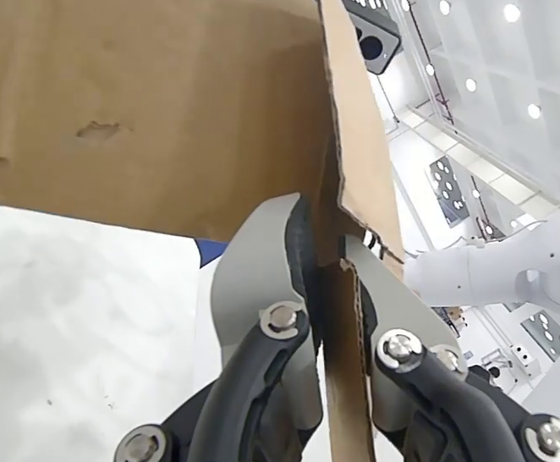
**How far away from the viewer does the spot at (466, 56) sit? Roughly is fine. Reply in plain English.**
Its depth is about 824 centimeters.

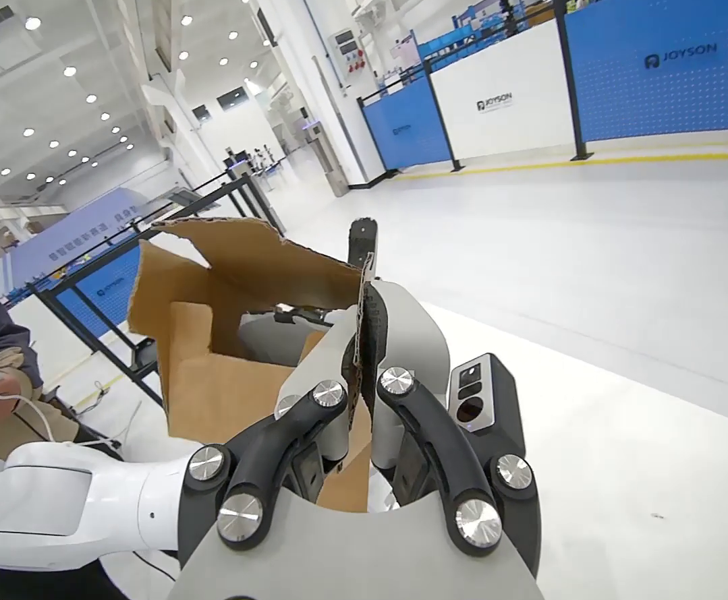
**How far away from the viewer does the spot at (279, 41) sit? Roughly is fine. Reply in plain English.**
Its depth is about 382 centimeters.

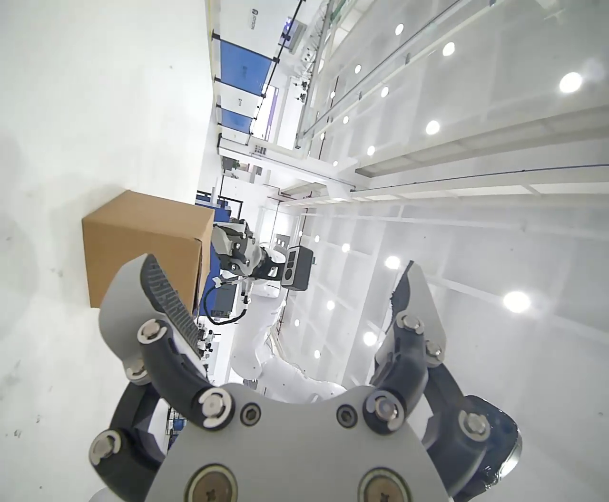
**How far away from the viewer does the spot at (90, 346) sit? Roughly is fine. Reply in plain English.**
Its depth is about 19 centimeters.

